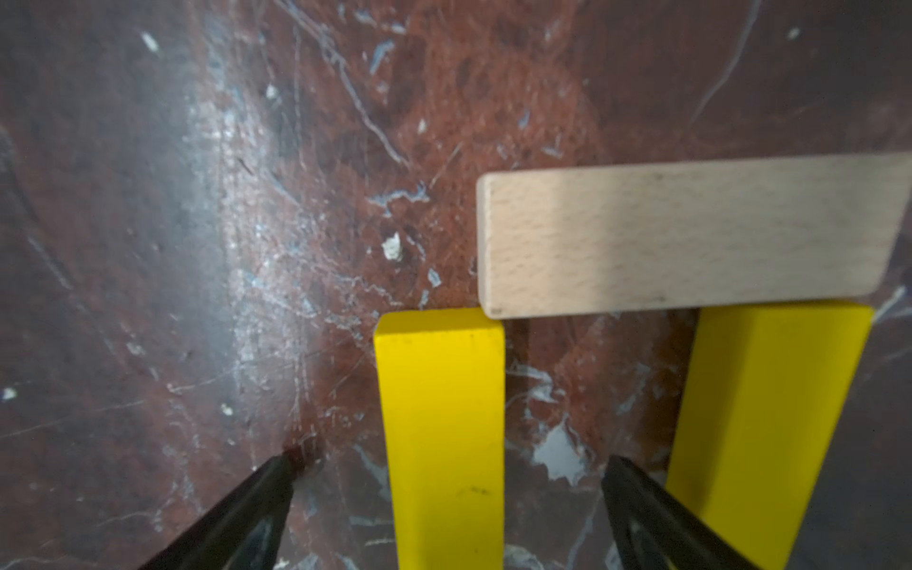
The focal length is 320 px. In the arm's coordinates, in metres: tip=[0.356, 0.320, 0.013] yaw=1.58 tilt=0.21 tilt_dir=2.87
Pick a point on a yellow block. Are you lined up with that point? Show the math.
Yellow block: pixel (438, 349)
Spot straight below the gripper: (448, 468)
Gap right in the image ≈ -0.004 m
Gap up in the image ≈ 0.042 m
Image right, in the arm's axes = (cos(yaw), sin(yaw)) = (cos(1.58), sin(1.58)) = (-0.009, 1.000)
Image up, in the arm's axes = (-sin(yaw), cos(yaw)) = (-1.000, -0.009)
Move = gap right × image right + gap up × image up = -0.004 × (-0.009, 1.000) + 0.042 × (-1.000, -0.009) = (-0.042, -0.004) m
Target = tip + move = (0.356, 0.320) + (-0.042, -0.004) = (0.314, 0.316) m
Distance to move = √((-0.042)² + (-0.004)²) = 0.042 m
Lined up (within 0.02 m)? 0.042 ≥ 0.02, so no
